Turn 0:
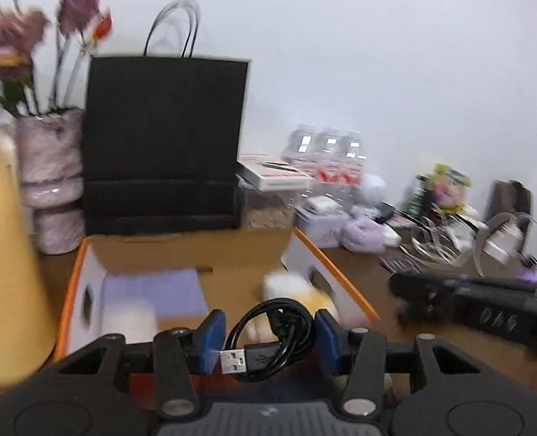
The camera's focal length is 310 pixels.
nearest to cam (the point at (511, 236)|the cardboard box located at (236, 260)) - The cardboard box located at (236, 260)
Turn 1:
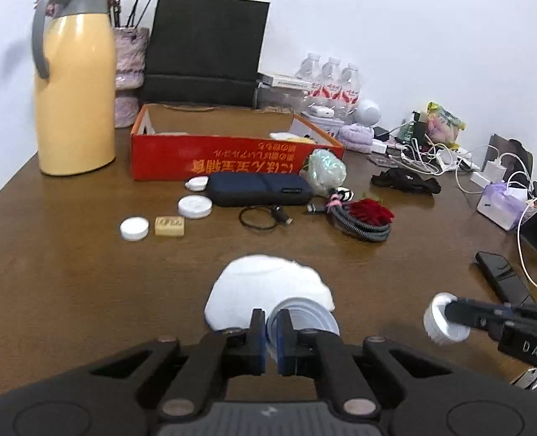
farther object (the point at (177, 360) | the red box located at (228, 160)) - The red box located at (228, 160)
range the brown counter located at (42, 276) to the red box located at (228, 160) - 29.6 cm
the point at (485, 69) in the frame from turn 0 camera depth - 73.4 cm
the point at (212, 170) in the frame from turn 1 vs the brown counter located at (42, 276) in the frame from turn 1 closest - The brown counter located at (42, 276) in the frame from turn 1
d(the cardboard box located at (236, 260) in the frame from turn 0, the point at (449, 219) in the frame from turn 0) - 65.1 cm
